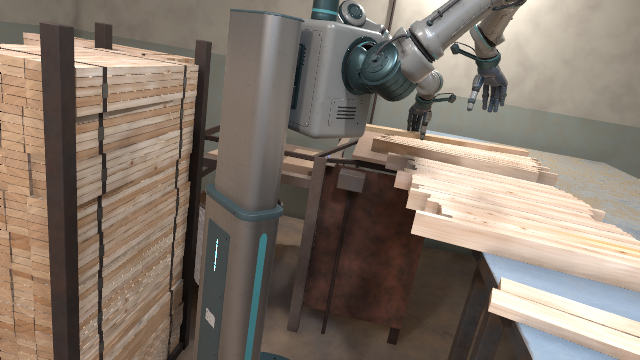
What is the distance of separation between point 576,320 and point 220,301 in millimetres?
723

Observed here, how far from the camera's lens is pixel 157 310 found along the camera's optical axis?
1266 millimetres

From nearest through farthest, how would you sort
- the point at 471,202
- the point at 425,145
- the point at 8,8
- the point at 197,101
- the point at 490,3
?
the point at 490,3
the point at 471,202
the point at 197,101
the point at 425,145
the point at 8,8

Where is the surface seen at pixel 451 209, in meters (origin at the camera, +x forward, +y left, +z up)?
(0.941, -0.301, -0.068)

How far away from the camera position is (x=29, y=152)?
796 mm

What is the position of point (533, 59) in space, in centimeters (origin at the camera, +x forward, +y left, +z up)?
(234.9, -121.9, 68.8)

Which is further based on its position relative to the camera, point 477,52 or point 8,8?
point 8,8

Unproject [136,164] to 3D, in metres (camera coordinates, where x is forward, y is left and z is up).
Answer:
(0.995, 0.444, 0.037)

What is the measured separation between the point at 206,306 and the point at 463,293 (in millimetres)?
1642

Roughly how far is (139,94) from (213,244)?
38.6cm

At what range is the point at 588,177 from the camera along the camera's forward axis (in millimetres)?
1848

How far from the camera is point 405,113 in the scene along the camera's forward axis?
8.351 ft

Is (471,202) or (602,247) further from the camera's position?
(471,202)

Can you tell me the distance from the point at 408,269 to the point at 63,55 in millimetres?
1327

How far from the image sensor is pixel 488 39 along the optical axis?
1056 mm

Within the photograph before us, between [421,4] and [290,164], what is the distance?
1.363m

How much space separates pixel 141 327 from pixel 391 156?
3.068ft

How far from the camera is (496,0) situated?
74.7 cm

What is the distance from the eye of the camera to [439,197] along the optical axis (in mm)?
1017

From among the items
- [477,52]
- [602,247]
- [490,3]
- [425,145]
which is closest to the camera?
[490,3]

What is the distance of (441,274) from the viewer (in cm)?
241.5

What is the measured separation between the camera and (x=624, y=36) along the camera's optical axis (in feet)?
7.360

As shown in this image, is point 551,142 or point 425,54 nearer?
point 425,54
